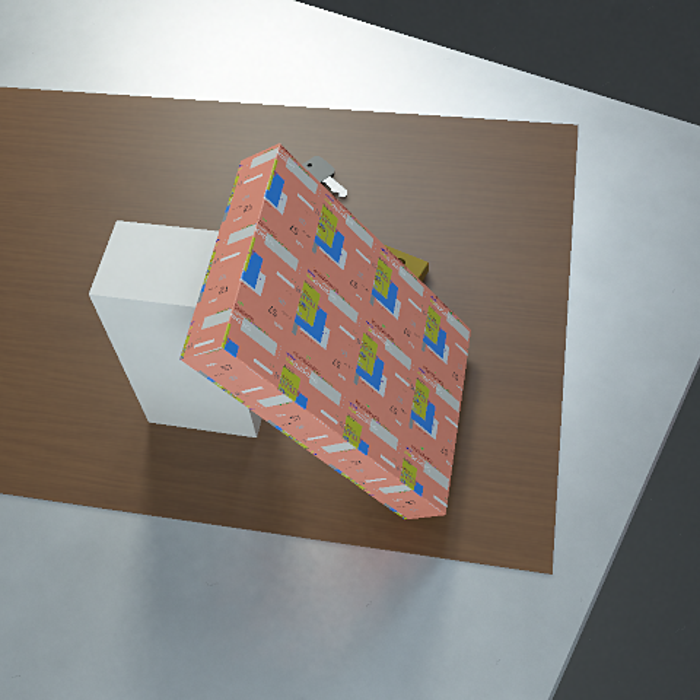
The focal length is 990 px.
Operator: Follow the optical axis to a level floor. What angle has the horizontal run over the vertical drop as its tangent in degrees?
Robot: Around 32°.
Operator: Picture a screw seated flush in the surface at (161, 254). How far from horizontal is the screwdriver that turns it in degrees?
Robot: Around 90°.
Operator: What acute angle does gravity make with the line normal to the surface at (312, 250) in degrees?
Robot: Around 55°.
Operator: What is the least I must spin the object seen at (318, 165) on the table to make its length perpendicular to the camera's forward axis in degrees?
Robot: Around 49°.
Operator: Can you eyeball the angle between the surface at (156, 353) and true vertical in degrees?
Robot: Around 0°.
